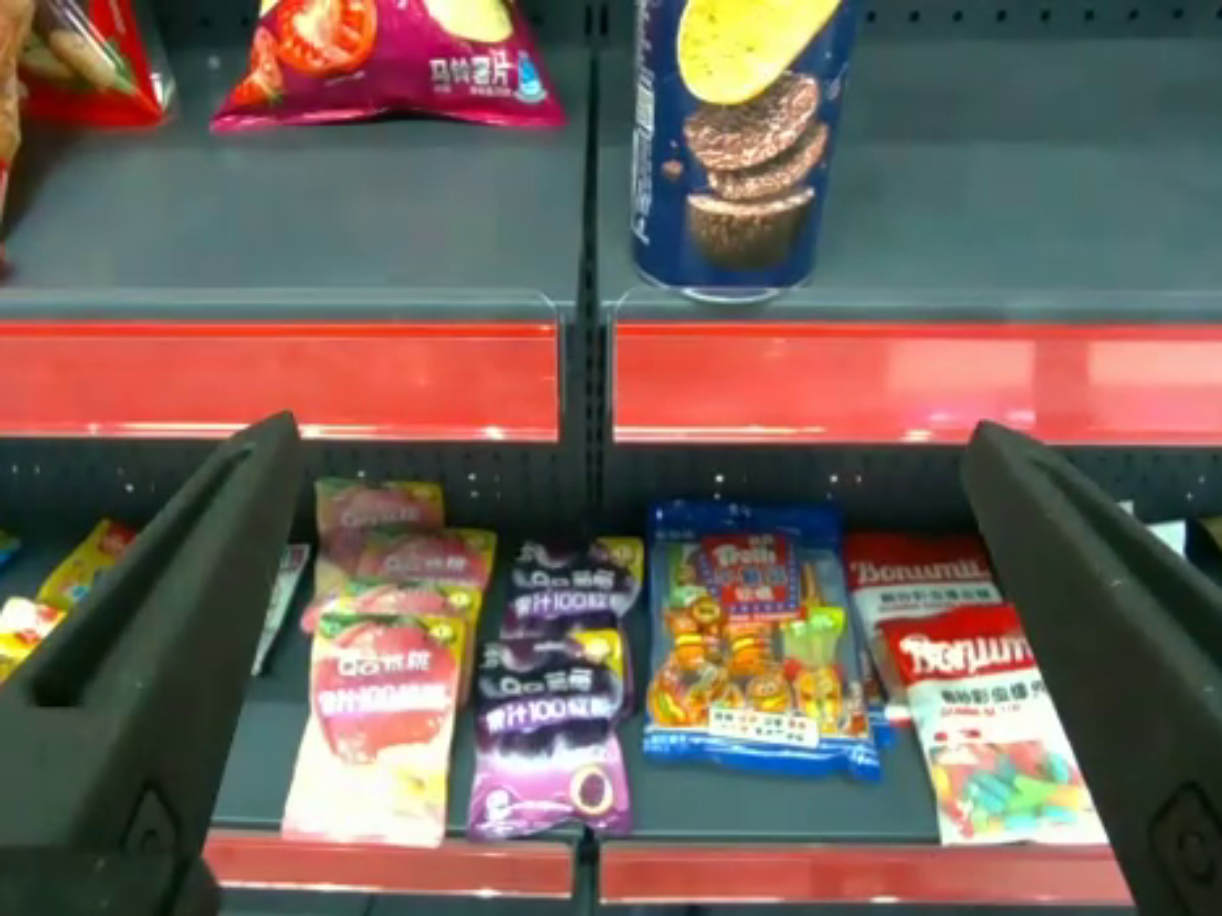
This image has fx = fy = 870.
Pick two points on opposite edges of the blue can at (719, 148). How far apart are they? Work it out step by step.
Actual size ≈ 6.1 cm
Edge pixels: (633, 146), (829, 151)
Apparent size = √((829 - 633)² + (151 - 146)²) = 196 px
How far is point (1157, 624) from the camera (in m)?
0.087
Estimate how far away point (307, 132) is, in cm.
40.8
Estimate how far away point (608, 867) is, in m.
0.563
